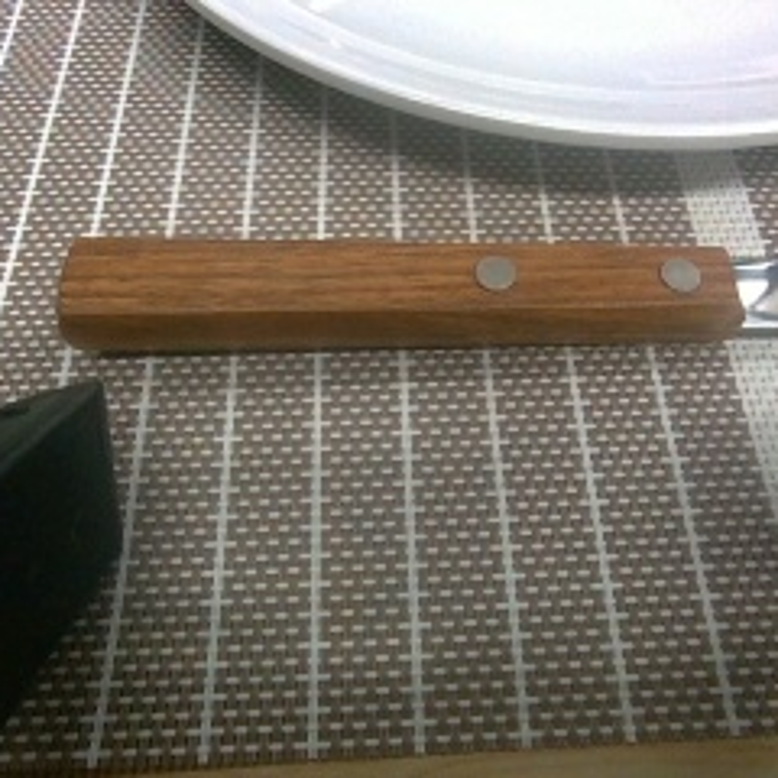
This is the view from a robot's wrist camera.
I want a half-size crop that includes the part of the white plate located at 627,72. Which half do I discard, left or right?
Left
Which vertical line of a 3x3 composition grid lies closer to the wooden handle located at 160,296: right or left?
Left
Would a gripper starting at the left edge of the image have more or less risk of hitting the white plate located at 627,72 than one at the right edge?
Less
